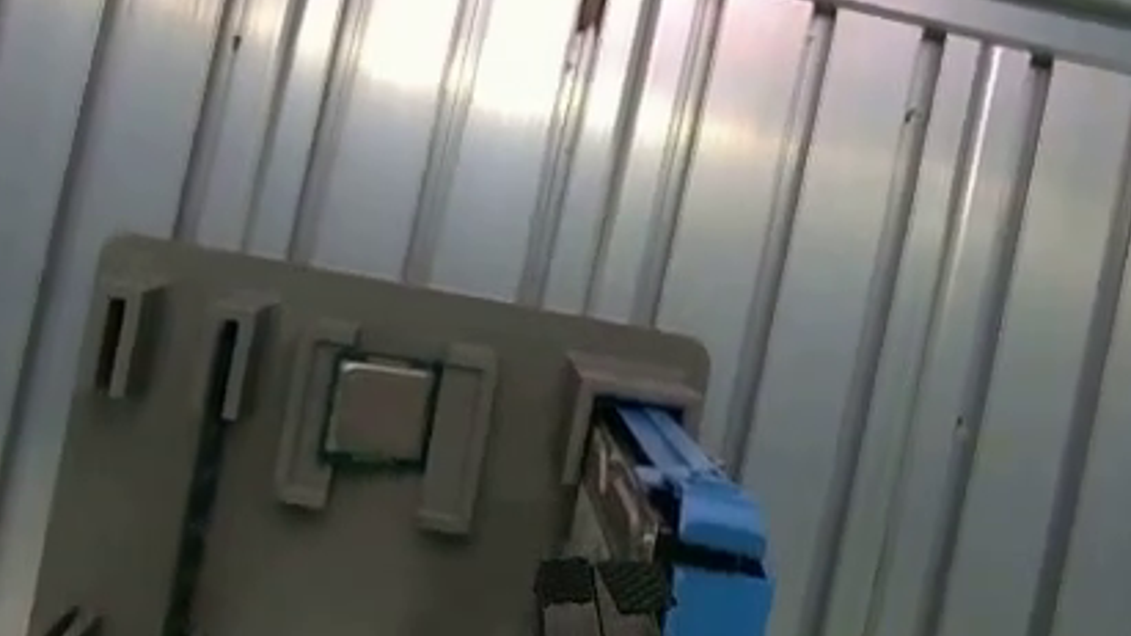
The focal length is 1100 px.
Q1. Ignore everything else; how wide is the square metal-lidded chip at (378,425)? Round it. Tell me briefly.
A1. To fit around the square metal-lidded chip at (378,425), the fingers should spread 3 centimetres.

